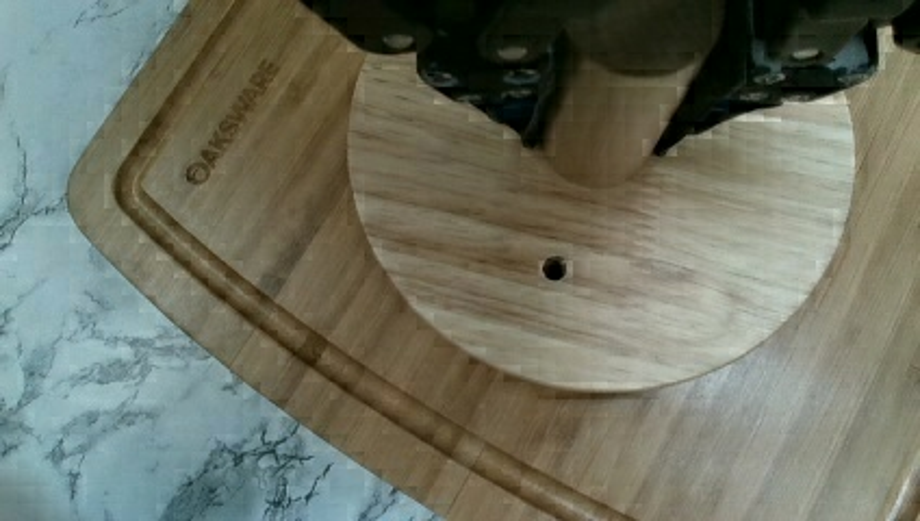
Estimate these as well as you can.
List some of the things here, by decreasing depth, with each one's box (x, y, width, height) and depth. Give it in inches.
- wooden cutting board: [69, 0, 851, 519], 8.8 in
- round wooden disc: [349, 56, 506, 335], 7.1 in

